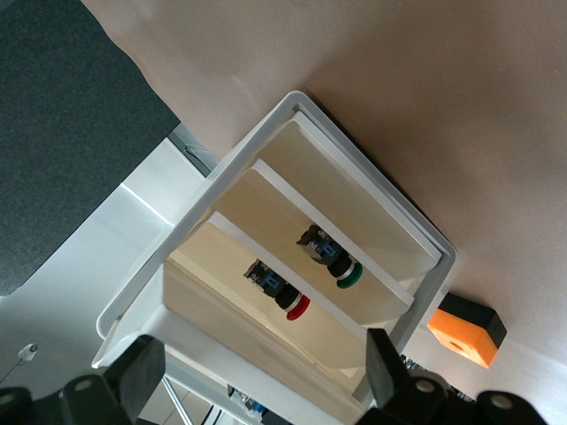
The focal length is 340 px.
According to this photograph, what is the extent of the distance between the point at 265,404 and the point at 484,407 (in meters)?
0.128

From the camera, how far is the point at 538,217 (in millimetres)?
288

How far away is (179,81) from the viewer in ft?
1.844

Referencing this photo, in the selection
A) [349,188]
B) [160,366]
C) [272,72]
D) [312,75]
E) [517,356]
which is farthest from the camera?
[517,356]

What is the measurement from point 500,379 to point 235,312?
0.794m

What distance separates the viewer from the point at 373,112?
31.6cm

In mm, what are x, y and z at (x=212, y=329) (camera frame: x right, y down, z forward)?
(-37, 57, 172)

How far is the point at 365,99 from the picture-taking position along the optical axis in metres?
0.309

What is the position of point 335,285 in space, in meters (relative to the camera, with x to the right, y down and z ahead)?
(0.059, 0.084, 0.416)

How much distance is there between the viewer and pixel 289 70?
34.7 cm

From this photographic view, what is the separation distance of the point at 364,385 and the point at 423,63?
0.336 metres

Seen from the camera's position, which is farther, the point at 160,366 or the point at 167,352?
the point at 167,352

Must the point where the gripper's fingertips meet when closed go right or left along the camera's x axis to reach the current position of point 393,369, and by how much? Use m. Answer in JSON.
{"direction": "right", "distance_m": 0.047}

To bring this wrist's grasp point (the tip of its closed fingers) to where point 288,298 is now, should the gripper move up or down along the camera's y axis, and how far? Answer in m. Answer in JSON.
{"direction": "down", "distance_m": 0.032}

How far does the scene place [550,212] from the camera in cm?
27.4

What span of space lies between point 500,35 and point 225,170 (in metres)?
0.225

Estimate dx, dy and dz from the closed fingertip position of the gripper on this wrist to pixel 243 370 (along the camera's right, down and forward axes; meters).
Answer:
(-0.012, 0.017, 0.012)

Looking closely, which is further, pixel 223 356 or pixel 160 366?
pixel 223 356

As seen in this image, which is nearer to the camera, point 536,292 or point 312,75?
point 312,75

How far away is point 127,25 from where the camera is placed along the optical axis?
51.8 centimetres

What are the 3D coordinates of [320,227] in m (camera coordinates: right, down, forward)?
(0.038, 0.013, 0.389)

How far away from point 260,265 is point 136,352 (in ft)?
0.862

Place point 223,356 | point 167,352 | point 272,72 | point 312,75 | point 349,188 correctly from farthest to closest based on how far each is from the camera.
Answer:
1. point 349,188
2. point 272,72
3. point 312,75
4. point 167,352
5. point 223,356

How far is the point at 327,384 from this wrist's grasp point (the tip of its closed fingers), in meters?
0.096

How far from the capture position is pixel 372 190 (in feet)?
1.261

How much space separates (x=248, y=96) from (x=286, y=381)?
361 mm

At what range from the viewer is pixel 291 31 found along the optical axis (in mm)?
300
